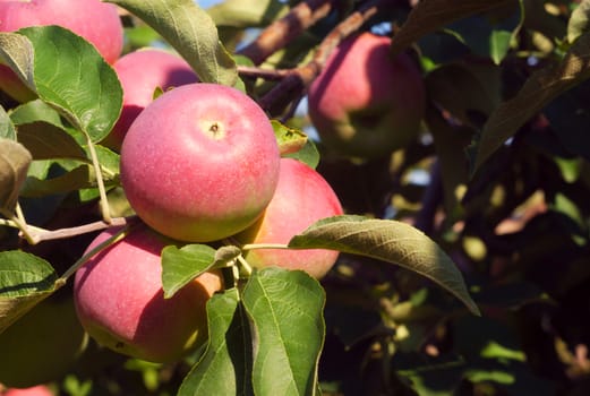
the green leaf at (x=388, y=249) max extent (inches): 3.2
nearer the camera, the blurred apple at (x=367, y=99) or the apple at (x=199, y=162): apple
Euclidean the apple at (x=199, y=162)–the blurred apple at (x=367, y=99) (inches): 11.4
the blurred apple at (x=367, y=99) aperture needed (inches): 2.9
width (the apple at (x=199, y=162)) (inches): 2.8
